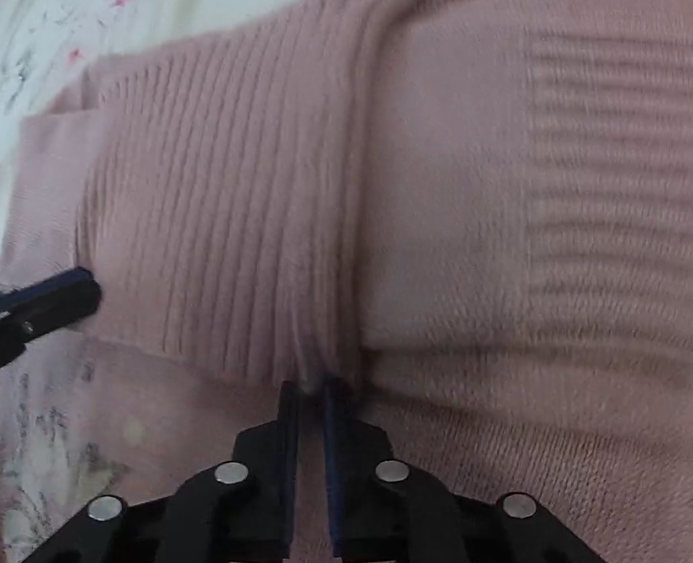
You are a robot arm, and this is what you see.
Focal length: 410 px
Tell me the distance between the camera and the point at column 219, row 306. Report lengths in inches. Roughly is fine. 5 in
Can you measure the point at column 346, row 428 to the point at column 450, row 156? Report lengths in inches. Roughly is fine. 3 in
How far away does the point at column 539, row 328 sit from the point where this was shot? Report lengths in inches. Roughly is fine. 4 in
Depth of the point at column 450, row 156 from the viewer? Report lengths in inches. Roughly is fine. 4 in
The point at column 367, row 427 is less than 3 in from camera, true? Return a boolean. False
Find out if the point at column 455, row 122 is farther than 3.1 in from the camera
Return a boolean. True
